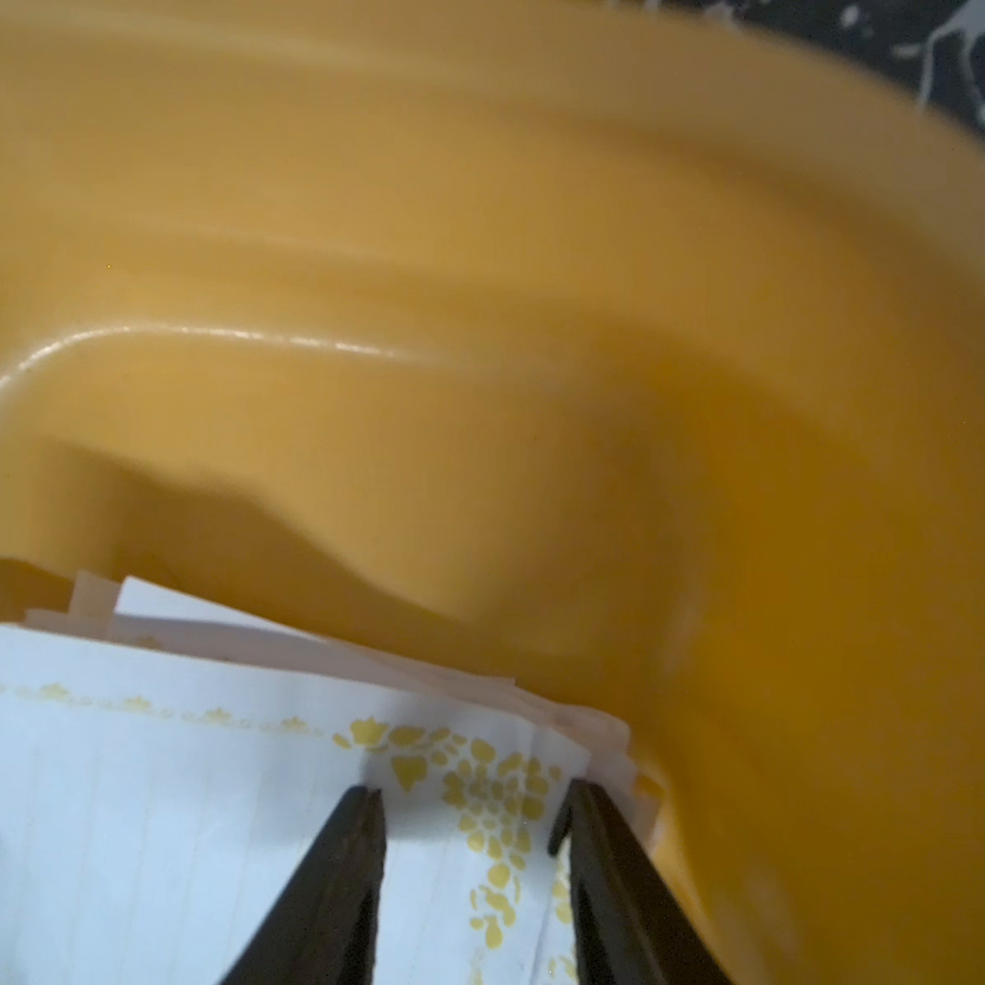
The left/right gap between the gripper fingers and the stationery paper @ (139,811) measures 0.06 m left.
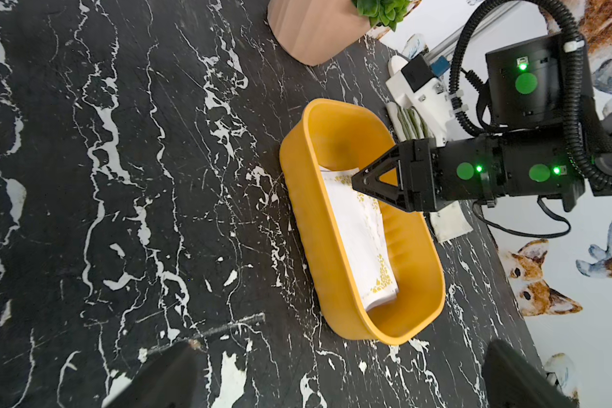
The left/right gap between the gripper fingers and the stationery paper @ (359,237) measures 0.02 m right.
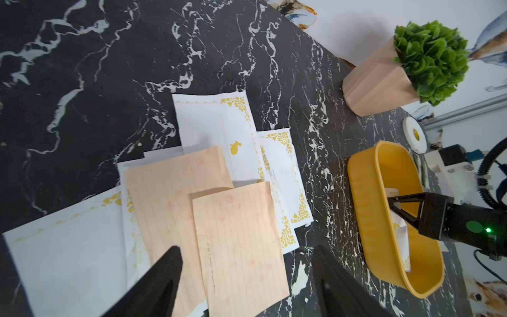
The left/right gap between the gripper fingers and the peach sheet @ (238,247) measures 0.01 m left.
